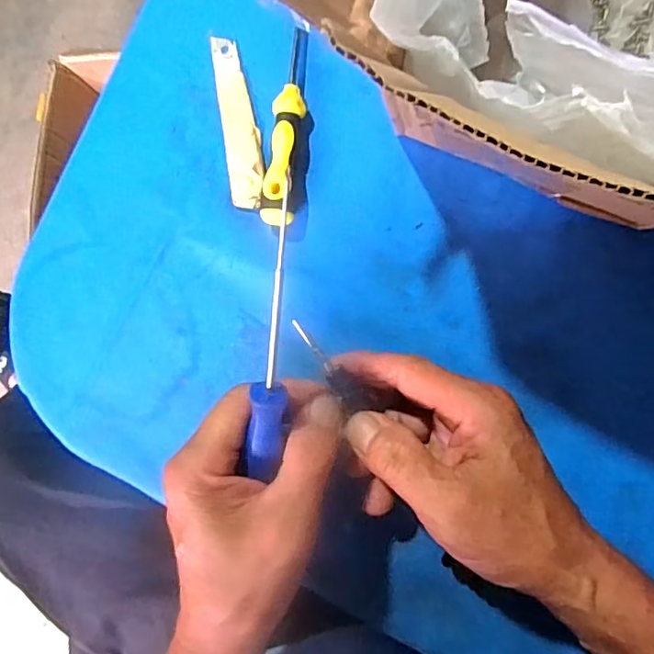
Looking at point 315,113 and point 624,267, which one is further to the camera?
point 315,113

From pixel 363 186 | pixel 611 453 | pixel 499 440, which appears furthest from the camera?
pixel 363 186

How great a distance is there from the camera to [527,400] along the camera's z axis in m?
0.322

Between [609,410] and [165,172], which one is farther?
[165,172]

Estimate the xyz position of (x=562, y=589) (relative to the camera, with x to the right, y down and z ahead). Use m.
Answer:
(0.101, 0.112, 0.244)

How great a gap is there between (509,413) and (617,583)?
0.084 m

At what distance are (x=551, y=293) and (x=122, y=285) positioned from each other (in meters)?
0.266

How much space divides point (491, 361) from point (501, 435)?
0.078 meters

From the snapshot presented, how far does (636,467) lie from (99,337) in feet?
1.086

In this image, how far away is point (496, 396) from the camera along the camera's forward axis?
26.3 cm

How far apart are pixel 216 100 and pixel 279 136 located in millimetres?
61

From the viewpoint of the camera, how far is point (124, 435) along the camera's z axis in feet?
1.203

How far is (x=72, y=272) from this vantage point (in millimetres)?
376

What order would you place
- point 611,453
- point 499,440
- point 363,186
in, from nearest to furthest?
point 499,440 → point 611,453 → point 363,186

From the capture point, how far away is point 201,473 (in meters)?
0.261

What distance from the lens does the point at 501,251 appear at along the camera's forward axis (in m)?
0.333

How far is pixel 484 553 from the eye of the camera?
242 mm

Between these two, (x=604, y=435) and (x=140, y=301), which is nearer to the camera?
(x=604, y=435)

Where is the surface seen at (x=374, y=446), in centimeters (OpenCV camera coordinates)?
(2.2, 5.7, 27.0)

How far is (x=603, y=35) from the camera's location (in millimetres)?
311

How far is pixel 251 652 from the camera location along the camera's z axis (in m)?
0.262

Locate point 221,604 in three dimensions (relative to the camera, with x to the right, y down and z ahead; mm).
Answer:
(-47, 125, 256)

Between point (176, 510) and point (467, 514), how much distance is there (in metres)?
0.131
